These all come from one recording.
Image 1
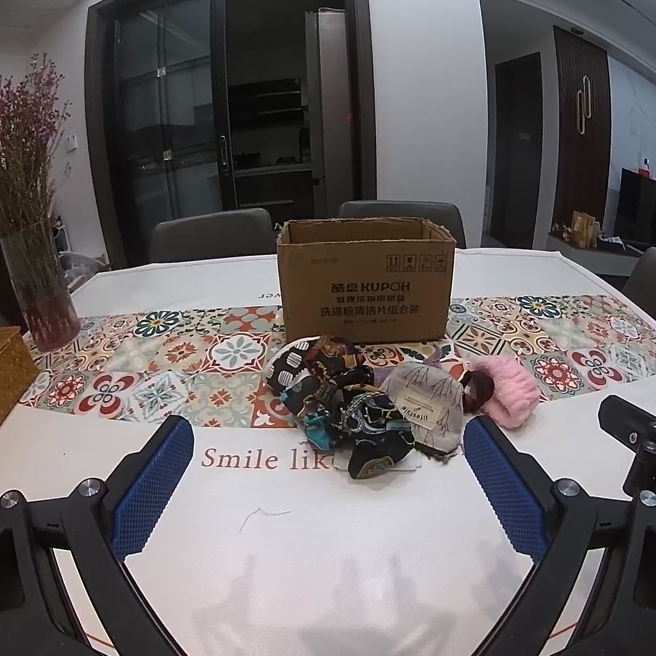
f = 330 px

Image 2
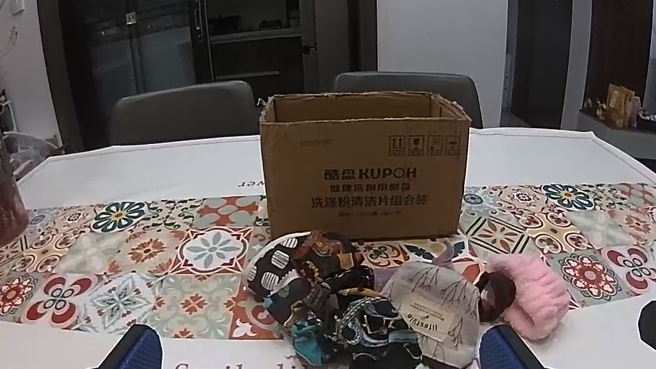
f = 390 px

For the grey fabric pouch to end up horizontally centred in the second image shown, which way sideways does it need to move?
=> Left.
